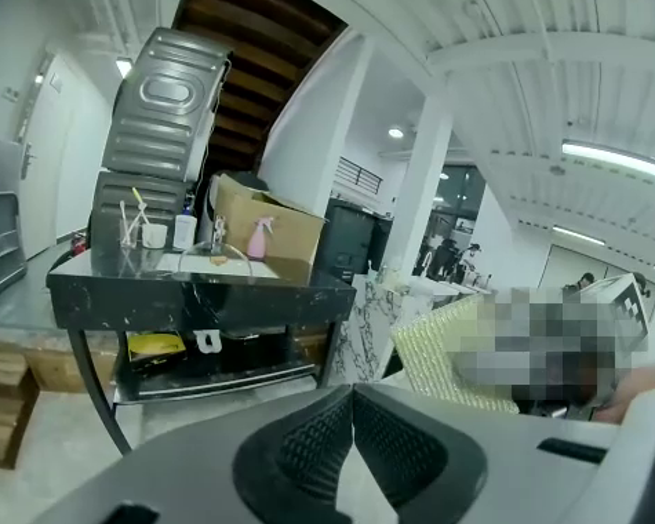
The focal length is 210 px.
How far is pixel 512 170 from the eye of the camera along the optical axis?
8.413ft

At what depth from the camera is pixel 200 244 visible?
88.4 cm

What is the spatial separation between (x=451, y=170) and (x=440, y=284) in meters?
4.674

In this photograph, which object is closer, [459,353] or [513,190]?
[459,353]

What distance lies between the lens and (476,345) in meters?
0.133

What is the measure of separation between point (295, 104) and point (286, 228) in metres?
1.917

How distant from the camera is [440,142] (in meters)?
1.680

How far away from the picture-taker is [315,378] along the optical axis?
3.235 ft

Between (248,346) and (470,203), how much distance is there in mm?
6440

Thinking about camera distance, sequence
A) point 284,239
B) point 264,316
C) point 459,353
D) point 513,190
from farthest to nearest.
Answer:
1. point 513,190
2. point 284,239
3. point 264,316
4. point 459,353

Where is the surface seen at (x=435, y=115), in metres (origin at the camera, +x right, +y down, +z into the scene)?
(0.998, -1.457, 1.676)

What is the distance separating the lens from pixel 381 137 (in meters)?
4.620

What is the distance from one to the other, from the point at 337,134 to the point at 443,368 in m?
1.613

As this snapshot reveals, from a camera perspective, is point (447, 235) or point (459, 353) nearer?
point (459, 353)

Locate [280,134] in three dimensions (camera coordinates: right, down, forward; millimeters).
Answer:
(-578, -1544, 2348)

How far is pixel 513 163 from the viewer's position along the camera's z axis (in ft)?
7.840

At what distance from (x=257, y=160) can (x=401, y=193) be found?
1992mm

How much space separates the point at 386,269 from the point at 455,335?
146.7 centimetres

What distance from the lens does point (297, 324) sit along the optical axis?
751mm

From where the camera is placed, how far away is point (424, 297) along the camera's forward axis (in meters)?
1.323

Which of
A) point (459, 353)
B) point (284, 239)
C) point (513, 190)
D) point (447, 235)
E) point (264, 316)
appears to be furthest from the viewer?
point (447, 235)

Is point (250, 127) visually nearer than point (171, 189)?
No

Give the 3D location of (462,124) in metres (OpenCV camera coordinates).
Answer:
(1.620, -1.763, 2.076)
